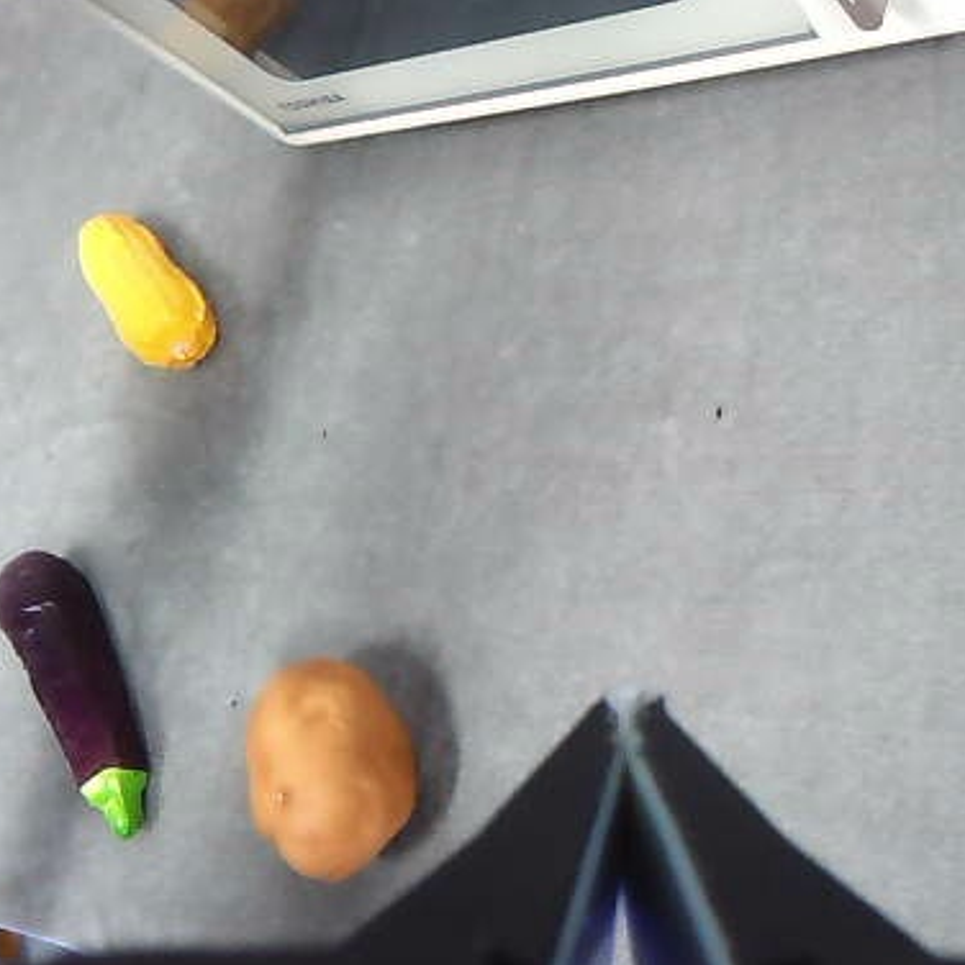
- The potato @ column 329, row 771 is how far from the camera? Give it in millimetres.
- approx. 448 millimetres
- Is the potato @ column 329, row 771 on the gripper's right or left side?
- left
